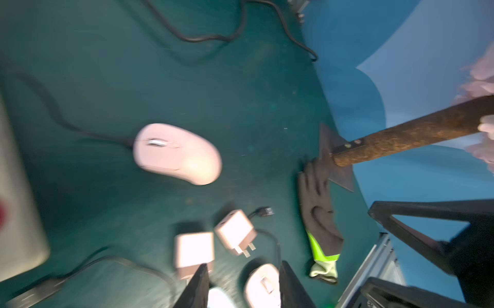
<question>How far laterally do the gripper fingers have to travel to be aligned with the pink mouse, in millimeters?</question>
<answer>Left by 81mm</answer>
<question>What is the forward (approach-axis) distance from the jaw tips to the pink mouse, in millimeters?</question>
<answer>132mm</answer>
